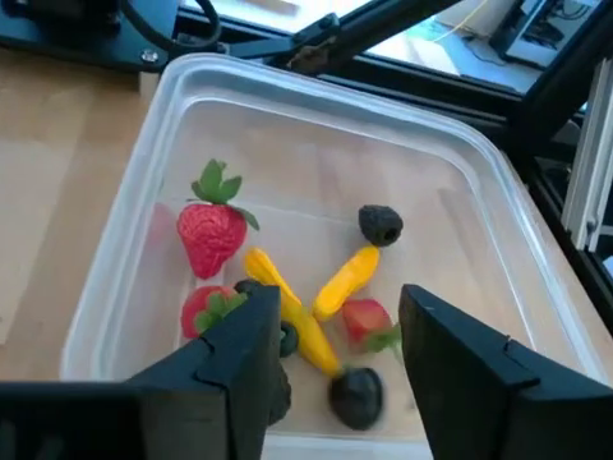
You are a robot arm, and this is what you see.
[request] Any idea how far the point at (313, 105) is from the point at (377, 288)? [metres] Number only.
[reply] 0.102
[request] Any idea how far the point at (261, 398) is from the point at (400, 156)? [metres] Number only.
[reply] 0.256
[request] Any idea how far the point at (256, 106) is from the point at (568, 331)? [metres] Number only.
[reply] 0.221
